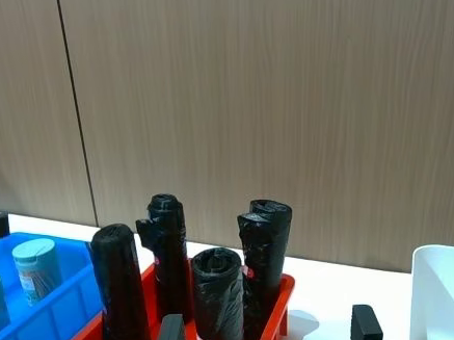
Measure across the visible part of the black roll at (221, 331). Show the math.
Real size ≈ 3.7 cm
Edge pixels: (197, 333), (242, 331)
Size in the image = √((242 - 197)² + (333 - 331)²) = 45 px
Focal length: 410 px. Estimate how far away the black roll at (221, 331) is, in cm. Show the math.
Distance = focal length × real size / size in the image = 410 × 3.7 / 45 = 33.7 cm
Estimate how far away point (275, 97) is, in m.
0.581
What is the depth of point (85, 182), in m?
0.738
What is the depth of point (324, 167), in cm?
59.8
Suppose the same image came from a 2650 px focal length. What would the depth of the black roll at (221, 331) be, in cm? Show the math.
Distance = focal length × real size / size in the image = 2650 × 3.7 / 45 = 217.9 cm
